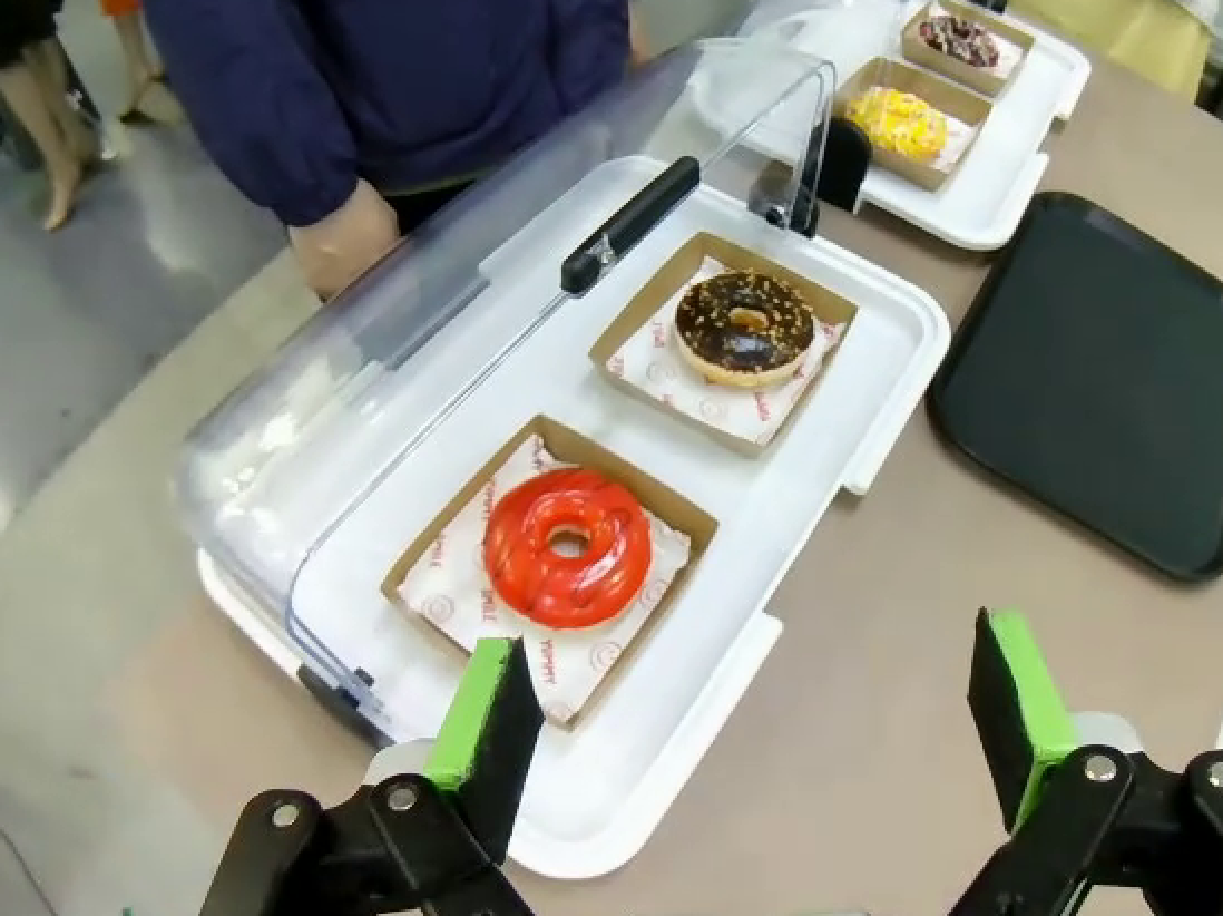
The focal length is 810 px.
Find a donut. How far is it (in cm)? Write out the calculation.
Position in the image: (560, 589)
Opposite edges: (484, 548), (651, 548)
Span in the image = 651 - 484 = 167 px
True span ≈ 9.0 cm
Distance = focal length × true span / span in the image = 810 × 9.0 / 167 = 43.7 cm
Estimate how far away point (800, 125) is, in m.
0.484
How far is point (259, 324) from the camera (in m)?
1.611
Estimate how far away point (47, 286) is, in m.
1.641
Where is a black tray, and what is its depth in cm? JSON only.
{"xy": [1099, 379], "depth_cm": 57.9}
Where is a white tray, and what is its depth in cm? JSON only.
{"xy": [604, 781], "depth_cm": 38.0}
